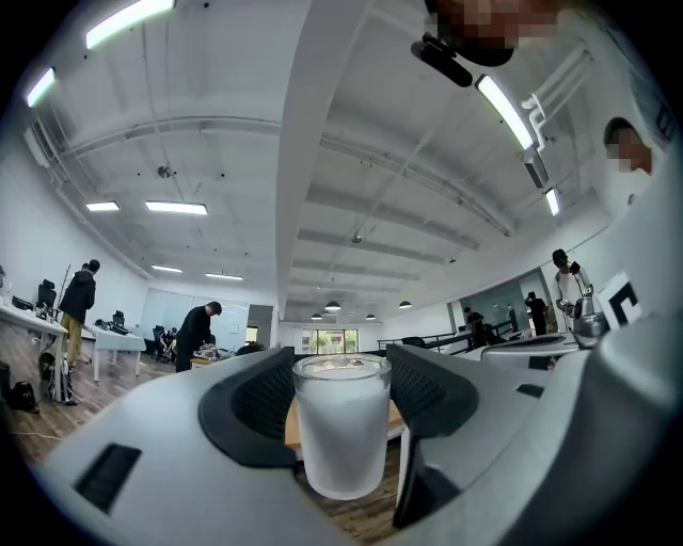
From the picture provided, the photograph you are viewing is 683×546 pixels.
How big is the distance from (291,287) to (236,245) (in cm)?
341.7

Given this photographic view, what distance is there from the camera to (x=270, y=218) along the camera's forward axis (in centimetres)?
364.7

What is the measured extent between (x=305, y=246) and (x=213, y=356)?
3.743m

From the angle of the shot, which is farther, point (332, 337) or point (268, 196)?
point (332, 337)

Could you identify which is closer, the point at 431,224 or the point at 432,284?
the point at 431,224

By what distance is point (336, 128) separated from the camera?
170.2 cm

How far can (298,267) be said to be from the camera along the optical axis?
225.07 inches

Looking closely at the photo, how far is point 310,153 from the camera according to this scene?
2.864 feet

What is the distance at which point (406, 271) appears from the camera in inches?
273.29

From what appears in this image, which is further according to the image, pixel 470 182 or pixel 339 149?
pixel 470 182

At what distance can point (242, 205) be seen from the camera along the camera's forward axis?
316.0 centimetres

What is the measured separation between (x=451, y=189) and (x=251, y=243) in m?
5.296

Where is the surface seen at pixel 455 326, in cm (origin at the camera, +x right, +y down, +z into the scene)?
(486.9, 237.6, 581.6)

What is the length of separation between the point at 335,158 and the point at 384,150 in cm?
80.9

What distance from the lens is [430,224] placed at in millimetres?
3967

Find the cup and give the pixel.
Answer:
(343, 427)

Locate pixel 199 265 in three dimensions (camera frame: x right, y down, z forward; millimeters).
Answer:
(-5746, -250, 5317)

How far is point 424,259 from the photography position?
5673 mm
